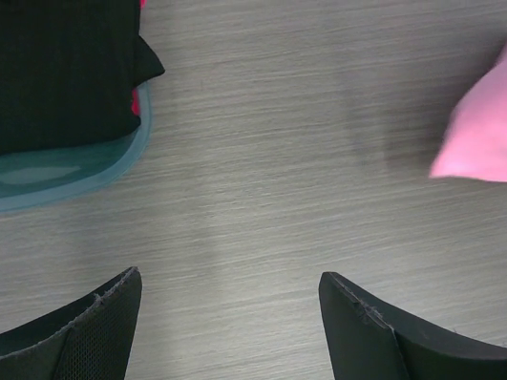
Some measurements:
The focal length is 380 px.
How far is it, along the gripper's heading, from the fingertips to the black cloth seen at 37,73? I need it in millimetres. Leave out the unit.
271
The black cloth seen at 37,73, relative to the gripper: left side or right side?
left
